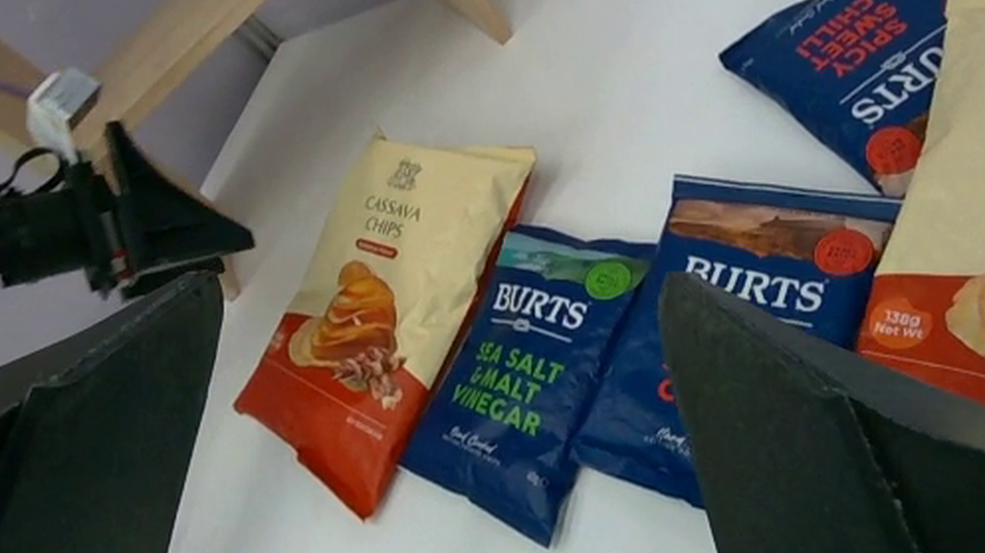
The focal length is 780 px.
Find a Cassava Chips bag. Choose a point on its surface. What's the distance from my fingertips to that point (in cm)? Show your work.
Where the fingertips would meet: at (436, 286), depth ≈ 14.9 cm
Cassava Chips bag: at (339, 385), depth ≈ 57.3 cm
Forward = object depth - fingertip depth = 57.3 - 14.9 = 42.4 cm
Right of the fingertips ≈ -7.7 cm
Down from the fingertips ≈ 12.9 cm
Total distance = √(forward² + right² + down²) = √(42.4² + (-7.7)² + 12.9²) = 45.0 cm
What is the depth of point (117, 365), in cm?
10.2
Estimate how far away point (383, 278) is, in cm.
60.2
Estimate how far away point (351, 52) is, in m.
0.989
